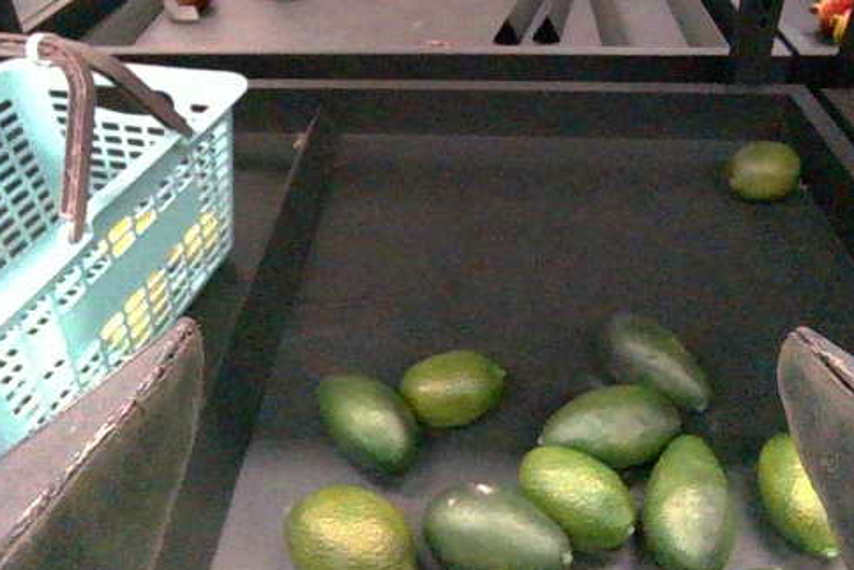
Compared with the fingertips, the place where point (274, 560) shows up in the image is lower.
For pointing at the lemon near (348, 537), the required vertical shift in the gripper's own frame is down.
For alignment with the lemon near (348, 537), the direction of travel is left.
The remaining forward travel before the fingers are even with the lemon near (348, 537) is 191mm.
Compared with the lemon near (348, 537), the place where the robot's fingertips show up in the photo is higher.
